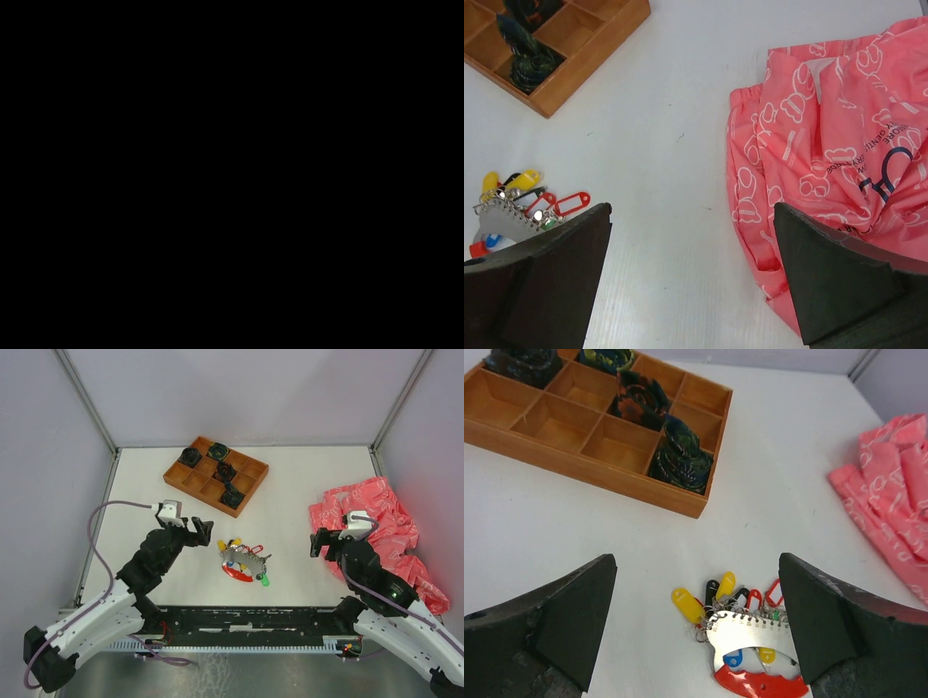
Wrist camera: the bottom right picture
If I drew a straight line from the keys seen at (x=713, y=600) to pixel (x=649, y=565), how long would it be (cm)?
about 9.1 centimeters
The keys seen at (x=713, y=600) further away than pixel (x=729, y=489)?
no
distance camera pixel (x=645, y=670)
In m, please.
about 0.296 meters
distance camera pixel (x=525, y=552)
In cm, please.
about 31.9 centimeters
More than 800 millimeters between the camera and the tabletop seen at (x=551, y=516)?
no
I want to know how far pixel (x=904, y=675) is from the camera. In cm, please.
about 6.0 centimeters
